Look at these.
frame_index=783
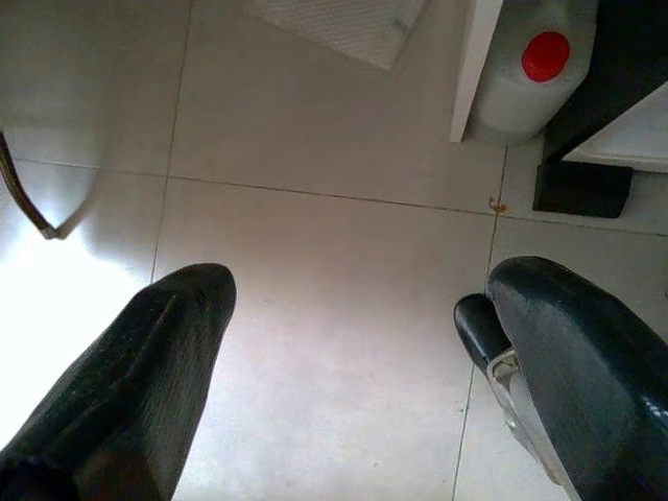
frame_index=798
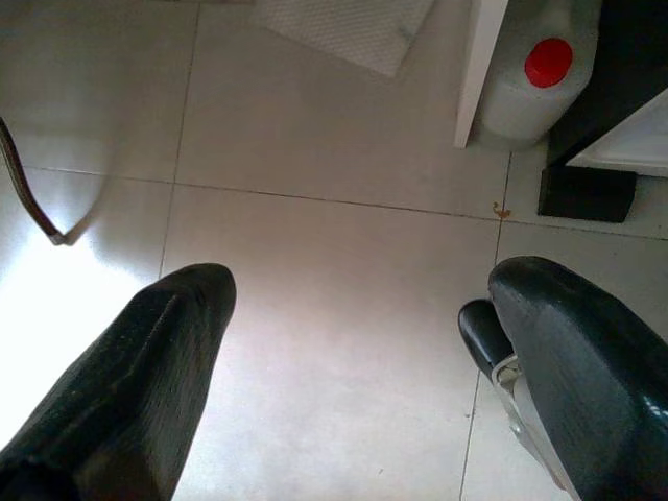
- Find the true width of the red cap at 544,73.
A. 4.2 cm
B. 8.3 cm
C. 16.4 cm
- A
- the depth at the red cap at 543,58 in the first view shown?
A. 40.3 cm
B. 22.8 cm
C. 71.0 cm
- A
